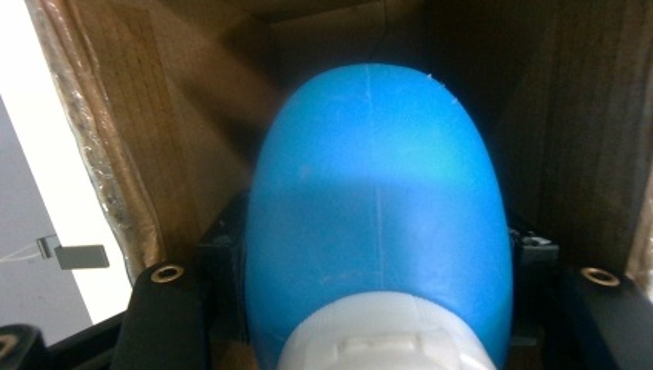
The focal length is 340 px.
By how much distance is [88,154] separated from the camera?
0.060 meters

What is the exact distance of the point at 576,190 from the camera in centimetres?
7.6

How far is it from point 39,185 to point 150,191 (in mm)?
283

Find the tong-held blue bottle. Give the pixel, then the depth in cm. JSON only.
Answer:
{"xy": [378, 224], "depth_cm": 6.9}

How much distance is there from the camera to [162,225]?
0.237ft

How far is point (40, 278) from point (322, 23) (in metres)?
1.368

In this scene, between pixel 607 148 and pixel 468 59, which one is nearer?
pixel 607 148

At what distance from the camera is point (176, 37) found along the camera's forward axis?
0.087m

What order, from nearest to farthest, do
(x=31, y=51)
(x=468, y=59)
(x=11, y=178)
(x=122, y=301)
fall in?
1. (x=468, y=59)
2. (x=31, y=51)
3. (x=122, y=301)
4. (x=11, y=178)

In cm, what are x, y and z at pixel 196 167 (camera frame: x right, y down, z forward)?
(-3.6, -0.5, 9.2)

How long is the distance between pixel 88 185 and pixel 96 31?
257mm

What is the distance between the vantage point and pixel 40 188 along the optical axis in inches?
10.74

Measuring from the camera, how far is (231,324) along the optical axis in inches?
3.14

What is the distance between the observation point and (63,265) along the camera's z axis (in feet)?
0.961

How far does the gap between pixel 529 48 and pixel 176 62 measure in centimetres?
9.4

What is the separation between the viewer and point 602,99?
65 mm

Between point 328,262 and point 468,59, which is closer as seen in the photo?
point 328,262

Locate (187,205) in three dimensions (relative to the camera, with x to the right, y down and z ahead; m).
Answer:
(-0.031, 0.005, 0.075)
